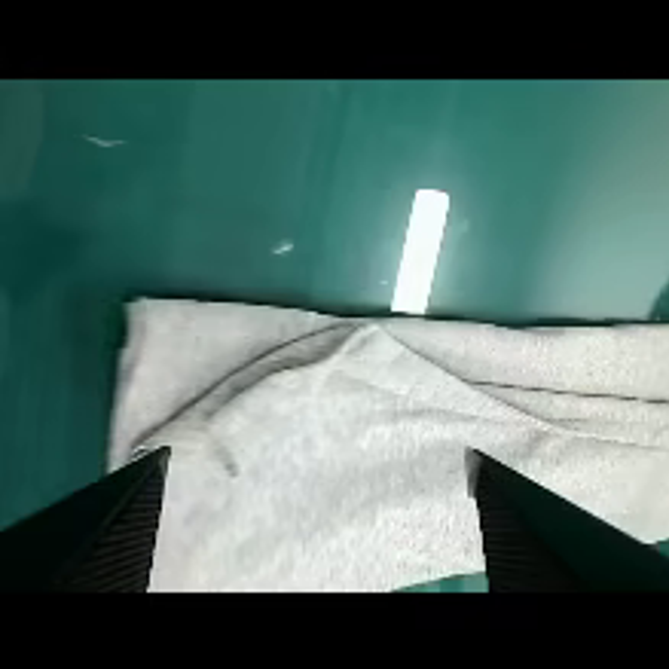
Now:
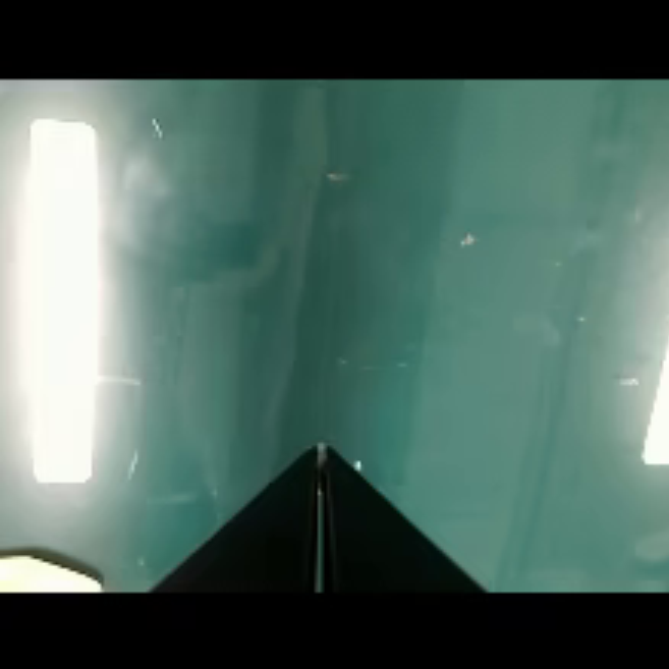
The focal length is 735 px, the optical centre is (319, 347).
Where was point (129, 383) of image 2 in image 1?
out of view
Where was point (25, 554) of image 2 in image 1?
out of view
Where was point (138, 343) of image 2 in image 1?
out of view
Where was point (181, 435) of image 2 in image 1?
out of view
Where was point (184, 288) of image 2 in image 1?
out of view
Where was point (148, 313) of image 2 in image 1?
out of view
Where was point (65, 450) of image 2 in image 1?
out of view
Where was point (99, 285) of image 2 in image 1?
out of view
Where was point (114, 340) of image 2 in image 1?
out of view
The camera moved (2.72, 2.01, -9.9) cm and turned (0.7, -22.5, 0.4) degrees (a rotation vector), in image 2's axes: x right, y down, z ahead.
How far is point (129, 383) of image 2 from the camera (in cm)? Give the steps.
In image 1: out of view, so can't triangulate
Estimated depth ~ 36.7 cm
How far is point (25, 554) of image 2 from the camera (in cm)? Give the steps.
In image 1: out of view, so can't triangulate
Estimated depth ~ 38.2 cm
